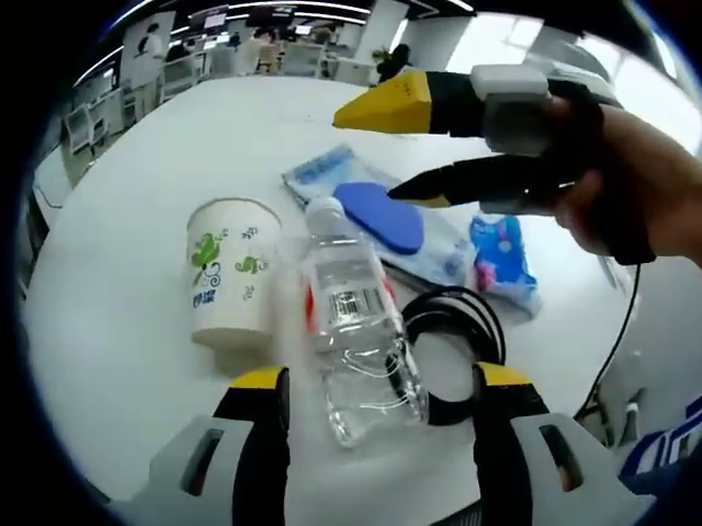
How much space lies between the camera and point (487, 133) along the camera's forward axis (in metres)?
0.075

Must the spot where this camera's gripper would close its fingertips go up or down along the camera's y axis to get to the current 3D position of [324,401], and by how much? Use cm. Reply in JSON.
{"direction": "down", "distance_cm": 3.6}

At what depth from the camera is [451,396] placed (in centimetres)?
15.7

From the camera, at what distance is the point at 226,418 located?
0.061 metres

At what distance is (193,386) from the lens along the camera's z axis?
0.346 ft

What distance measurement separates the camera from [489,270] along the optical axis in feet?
0.785

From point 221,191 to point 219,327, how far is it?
190mm

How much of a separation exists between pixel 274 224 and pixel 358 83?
309.3cm

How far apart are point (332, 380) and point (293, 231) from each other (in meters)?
0.136

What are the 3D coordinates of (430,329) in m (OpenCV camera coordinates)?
(0.048, 0.050, 0.188)

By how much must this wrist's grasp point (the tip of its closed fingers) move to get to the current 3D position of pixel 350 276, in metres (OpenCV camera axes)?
(-0.011, -0.047, 0.006)

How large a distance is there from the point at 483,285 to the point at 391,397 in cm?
15.6

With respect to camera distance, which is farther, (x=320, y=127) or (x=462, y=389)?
(x=320, y=127)

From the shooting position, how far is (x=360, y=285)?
128 millimetres

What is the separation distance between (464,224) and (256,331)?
287 millimetres

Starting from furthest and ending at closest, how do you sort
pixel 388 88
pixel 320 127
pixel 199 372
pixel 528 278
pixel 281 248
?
pixel 320 127 > pixel 528 278 > pixel 281 248 > pixel 199 372 > pixel 388 88

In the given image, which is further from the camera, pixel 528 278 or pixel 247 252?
pixel 528 278

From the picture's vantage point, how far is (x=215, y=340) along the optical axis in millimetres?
103

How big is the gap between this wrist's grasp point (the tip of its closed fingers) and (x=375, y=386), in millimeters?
33

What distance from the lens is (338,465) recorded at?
4.26 inches

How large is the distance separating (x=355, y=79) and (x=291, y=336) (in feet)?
10.365

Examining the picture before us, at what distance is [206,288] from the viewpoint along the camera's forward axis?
9.7 centimetres

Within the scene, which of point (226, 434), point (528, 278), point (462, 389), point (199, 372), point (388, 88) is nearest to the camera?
point (226, 434)

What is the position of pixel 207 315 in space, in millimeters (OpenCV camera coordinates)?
(-83, 22, 93)

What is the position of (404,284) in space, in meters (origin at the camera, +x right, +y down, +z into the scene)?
(0.027, 0.013, 0.208)

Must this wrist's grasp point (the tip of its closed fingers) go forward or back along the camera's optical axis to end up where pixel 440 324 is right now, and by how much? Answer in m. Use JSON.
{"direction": "forward", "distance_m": 0.067}

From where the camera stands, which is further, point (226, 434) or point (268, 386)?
point (268, 386)
